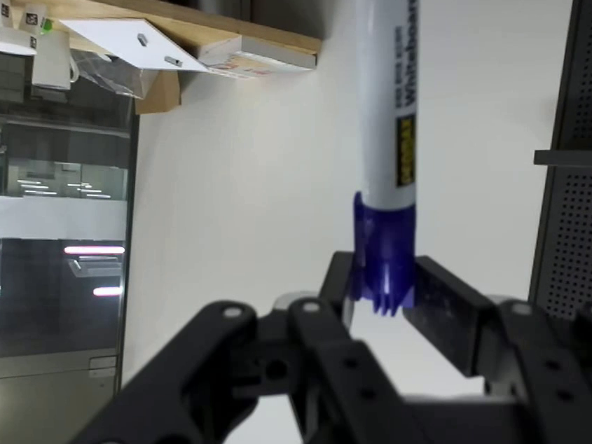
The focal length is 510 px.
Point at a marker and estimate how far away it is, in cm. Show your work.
Location: (389, 103)
Edge pixels: (362, 141), (416, 142)
Size in the image = sqrt((416 - 362)^2 + (142 - 141)^2) = 54 px
True size ≈ 1.4 cm
Depth = focal length * true size / size in the image = 510 * 1.4 / 54 = 13.2 cm
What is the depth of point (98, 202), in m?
2.701
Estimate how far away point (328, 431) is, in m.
0.089
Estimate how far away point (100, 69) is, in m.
2.093
